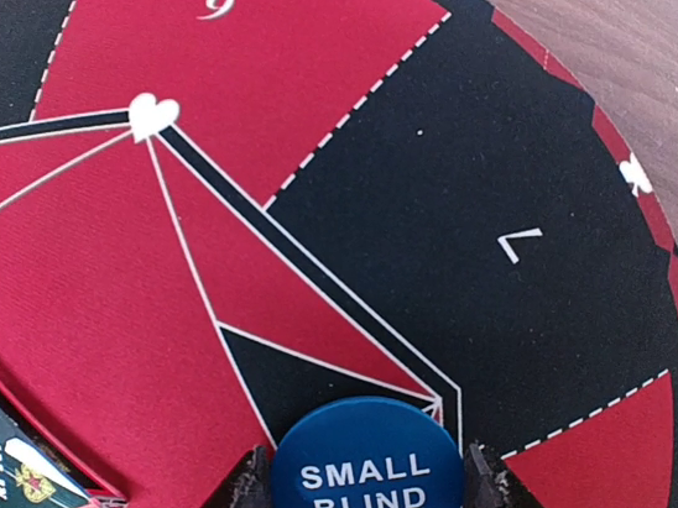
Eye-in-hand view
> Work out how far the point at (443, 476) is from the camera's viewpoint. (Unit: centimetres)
9.2 centimetres
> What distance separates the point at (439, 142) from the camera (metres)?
0.111 metres
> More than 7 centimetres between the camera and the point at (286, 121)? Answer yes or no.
yes
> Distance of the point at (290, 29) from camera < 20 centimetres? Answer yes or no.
yes
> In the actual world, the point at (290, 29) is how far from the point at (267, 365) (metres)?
0.097 metres
